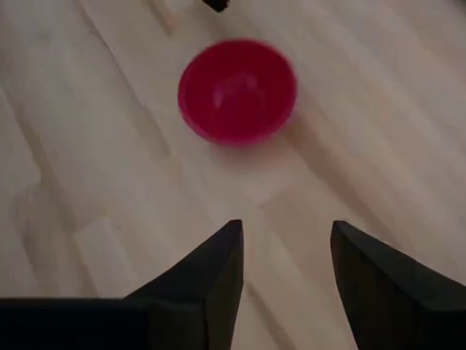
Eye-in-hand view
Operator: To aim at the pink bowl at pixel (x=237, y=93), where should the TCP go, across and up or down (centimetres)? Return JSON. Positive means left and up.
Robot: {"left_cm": 3.3, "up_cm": 1.8}
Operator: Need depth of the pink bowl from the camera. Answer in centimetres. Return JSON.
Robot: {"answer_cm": 35.8}
